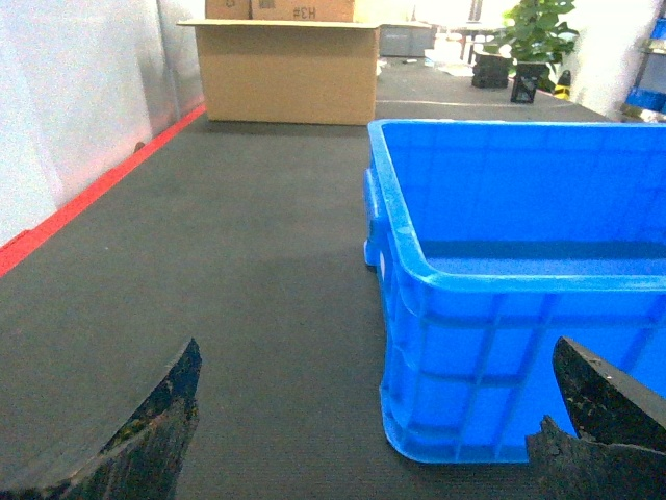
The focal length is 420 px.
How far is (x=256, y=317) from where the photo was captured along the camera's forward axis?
1.471ft

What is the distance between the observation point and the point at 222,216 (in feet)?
2.17

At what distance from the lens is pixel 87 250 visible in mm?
565

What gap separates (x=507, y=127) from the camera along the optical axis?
0.49 m

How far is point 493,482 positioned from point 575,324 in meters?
0.14

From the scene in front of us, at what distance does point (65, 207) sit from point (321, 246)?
446 mm

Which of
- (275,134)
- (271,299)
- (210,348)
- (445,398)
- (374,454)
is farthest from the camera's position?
(275,134)

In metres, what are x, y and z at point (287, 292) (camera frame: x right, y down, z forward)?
(-0.063, 0.037, 0.489)

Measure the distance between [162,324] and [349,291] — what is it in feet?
0.67

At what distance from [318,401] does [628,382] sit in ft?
0.99

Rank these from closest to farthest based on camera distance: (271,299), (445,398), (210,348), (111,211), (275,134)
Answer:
(445,398) → (210,348) → (271,299) → (111,211) → (275,134)

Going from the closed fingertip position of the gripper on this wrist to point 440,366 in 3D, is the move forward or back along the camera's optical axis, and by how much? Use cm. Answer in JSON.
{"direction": "forward", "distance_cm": 16.1}

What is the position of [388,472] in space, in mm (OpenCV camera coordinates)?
(34, 154, 306)

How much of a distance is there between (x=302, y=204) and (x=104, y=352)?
389 millimetres

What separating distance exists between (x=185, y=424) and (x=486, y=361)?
0.21 meters

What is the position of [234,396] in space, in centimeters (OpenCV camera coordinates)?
(-9.2, 11.6, 35.9)

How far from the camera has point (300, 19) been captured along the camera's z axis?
3.396 ft

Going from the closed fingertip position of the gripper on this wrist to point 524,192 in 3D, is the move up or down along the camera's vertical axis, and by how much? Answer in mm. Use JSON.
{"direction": "up", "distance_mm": 108}

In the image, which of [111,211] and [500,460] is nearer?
[500,460]

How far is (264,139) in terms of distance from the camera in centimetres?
102.6

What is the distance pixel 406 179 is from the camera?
52.0cm

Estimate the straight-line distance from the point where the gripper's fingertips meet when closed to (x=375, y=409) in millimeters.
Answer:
270

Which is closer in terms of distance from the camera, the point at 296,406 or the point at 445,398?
the point at 445,398

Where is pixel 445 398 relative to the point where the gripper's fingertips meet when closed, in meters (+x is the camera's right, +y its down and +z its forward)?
(0.059, 0.068, 0.176)

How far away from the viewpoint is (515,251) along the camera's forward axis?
549 millimetres

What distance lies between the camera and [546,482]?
0.09 meters

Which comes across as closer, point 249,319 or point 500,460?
point 500,460
